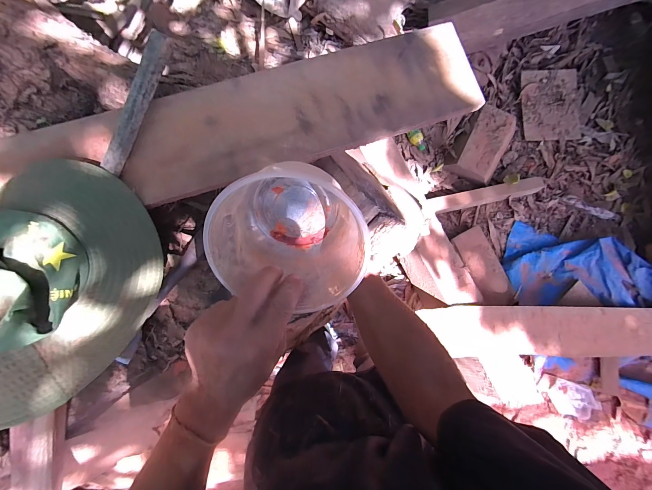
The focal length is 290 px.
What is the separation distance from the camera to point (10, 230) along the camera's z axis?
34.8 centimetres

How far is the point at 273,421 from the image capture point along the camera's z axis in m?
0.481

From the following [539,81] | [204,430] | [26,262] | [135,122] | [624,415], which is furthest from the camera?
[539,81]

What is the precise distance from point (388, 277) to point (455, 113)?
896mm

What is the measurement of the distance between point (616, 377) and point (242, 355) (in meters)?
1.696

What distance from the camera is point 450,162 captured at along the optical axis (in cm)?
137.2

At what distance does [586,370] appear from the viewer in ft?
4.077

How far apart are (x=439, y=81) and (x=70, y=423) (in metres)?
0.793

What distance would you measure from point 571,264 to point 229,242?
62.27 inches

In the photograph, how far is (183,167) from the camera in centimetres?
45.2

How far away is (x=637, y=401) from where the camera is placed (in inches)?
47.50

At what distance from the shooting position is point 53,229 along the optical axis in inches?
13.90

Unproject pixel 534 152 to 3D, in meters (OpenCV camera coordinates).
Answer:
(1.033, -0.457, 1.426)

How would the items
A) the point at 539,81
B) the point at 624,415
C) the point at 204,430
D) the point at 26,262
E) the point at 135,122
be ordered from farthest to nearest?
the point at 539,81
the point at 624,415
the point at 135,122
the point at 26,262
the point at 204,430

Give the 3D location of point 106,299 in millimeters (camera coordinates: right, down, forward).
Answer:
(-300, 74, 393)

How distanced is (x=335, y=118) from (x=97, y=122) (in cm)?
38.2

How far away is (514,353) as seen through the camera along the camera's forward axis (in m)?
1.146

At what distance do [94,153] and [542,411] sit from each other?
1.732 m

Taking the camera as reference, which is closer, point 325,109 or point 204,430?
point 204,430

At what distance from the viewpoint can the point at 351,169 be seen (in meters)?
0.653

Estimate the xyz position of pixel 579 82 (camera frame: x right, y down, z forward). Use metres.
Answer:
(1.341, -0.856, 1.518)

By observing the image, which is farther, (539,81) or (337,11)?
(539,81)
